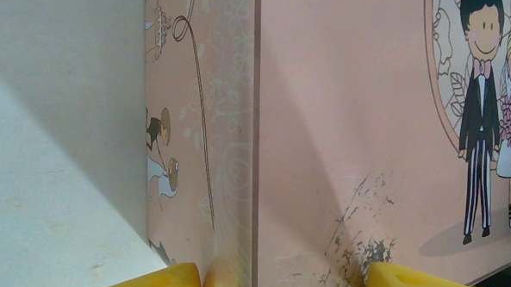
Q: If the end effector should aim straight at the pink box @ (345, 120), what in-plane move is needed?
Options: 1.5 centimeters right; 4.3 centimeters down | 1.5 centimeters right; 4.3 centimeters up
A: 1.5 centimeters right; 4.3 centimeters up
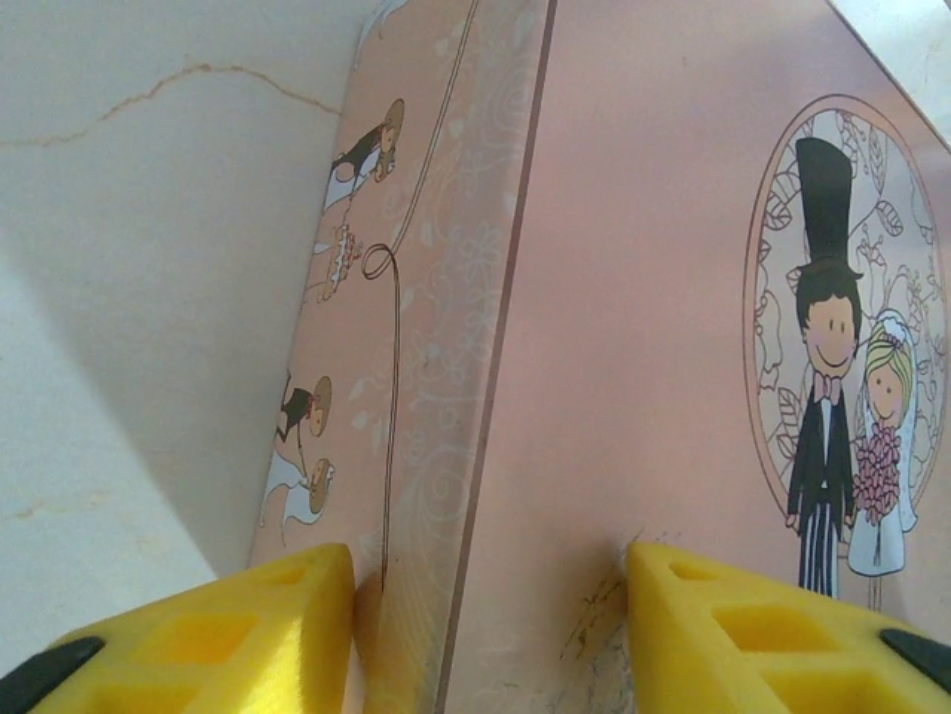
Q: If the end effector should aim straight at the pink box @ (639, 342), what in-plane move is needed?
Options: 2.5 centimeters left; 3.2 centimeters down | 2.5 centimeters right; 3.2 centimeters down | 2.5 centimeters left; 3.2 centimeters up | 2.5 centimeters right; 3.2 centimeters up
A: 2.5 centimeters right; 3.2 centimeters up
